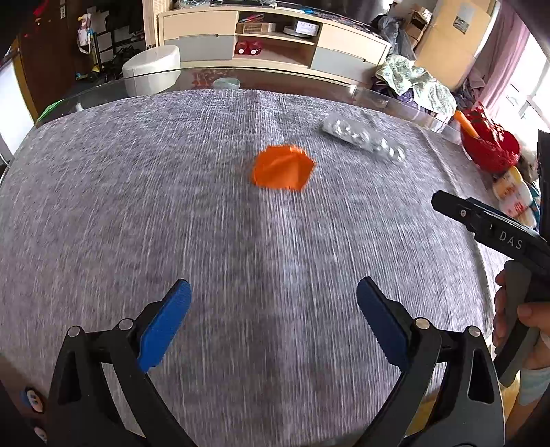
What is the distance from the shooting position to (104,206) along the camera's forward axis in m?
0.148

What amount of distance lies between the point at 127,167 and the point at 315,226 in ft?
0.631

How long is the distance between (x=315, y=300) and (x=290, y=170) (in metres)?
0.102

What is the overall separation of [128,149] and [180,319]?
0.649ft

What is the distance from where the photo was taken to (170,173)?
0.176 m

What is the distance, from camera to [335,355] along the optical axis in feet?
0.412

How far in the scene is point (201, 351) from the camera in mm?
114

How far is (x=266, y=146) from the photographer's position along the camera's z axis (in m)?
0.209

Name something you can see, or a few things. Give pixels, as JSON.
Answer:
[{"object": "glass table", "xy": [197, 79]}, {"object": "clear plastic blister tray", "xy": [364, 137]}]

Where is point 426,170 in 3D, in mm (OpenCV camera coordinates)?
(228, -77, 256)

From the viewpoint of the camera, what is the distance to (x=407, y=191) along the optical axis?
22.1cm

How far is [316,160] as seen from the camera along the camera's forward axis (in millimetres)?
213

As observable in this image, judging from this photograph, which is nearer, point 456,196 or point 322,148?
point 456,196

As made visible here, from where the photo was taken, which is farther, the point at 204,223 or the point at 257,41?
the point at 257,41

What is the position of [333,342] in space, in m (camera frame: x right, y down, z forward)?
(0.041, 0.087, 0.130)

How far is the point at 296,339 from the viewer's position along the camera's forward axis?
0.420ft

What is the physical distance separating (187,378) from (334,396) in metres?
0.103

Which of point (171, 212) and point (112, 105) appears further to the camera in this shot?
point (112, 105)
